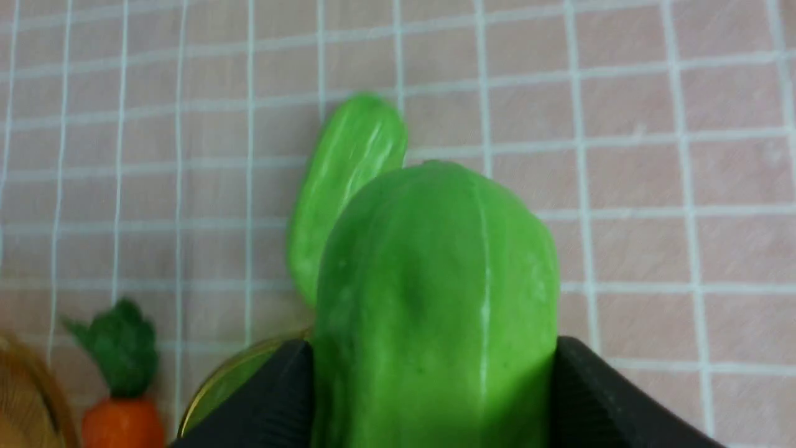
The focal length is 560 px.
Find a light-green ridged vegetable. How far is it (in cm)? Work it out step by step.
Position in the image: (360, 151)
Opposite edges: (288, 265), (389, 104)
Span in the image = sqrt((389 - 288)**2 + (265 - 104)**2) = 190 px
True span ~ 9.9 cm
Depth = focal length * true span / span in the image = 560 * 9.9 / 190 = 29.2 cm
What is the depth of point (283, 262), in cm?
32.1
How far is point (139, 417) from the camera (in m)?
0.307
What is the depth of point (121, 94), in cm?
36.2
